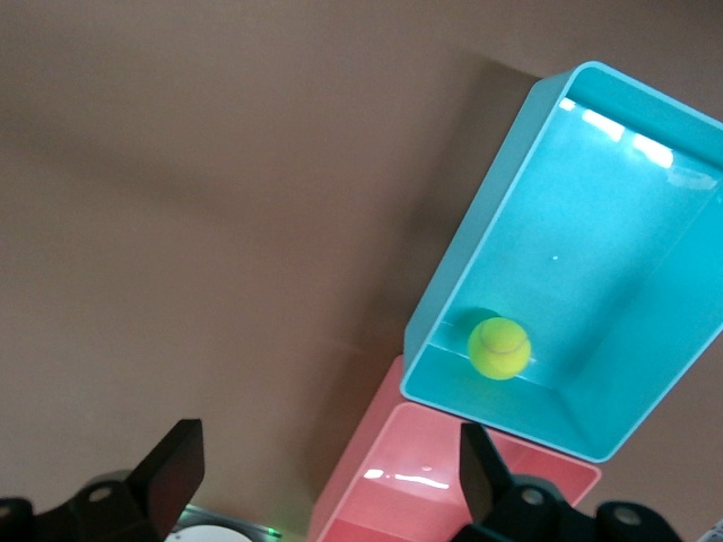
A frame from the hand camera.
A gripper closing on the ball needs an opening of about 7 cm.
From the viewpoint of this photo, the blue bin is 39 cm away.
